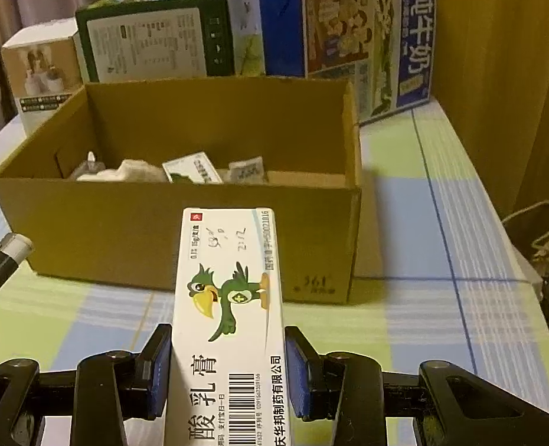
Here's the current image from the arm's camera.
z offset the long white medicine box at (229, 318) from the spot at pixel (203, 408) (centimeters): 2.0
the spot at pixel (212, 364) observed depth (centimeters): 12.6
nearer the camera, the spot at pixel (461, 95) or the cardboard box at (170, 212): cardboard box at (170, 212)
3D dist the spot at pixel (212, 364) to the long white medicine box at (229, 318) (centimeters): 1.7
